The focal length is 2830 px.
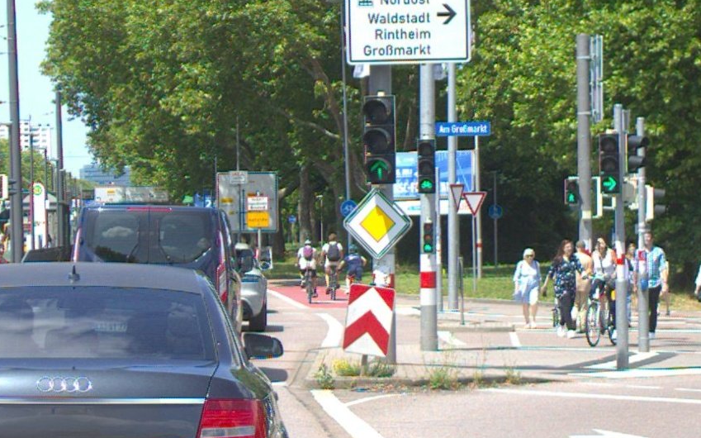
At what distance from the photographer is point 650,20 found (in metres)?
74.5

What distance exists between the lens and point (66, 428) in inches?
421

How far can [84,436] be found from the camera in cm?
1069

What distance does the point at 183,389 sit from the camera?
10760 millimetres

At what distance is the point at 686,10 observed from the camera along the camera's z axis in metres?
74.6

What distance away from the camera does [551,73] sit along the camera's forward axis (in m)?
78.6

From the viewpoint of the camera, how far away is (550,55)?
258 ft
